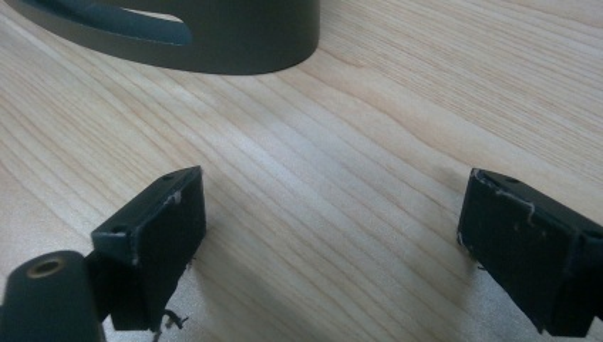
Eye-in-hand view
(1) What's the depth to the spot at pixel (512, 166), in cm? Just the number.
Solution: 14.3
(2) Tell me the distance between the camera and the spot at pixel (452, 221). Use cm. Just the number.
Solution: 13.3
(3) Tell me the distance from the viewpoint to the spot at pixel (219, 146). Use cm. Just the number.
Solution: 15.2
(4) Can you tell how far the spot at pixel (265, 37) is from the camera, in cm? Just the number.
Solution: 15.0
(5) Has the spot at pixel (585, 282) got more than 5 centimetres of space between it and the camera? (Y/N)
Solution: Y
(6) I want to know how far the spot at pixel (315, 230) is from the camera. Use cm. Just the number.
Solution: 13.4
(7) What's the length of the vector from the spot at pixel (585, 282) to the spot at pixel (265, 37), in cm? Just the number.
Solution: 14.5
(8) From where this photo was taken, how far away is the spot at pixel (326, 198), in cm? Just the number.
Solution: 13.9
